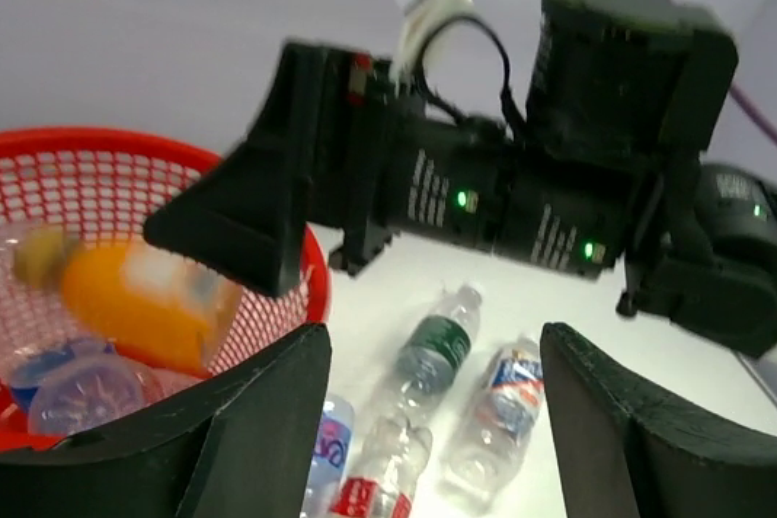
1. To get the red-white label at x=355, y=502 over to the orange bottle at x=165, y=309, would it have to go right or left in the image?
left
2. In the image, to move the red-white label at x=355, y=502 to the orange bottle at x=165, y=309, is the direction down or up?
up
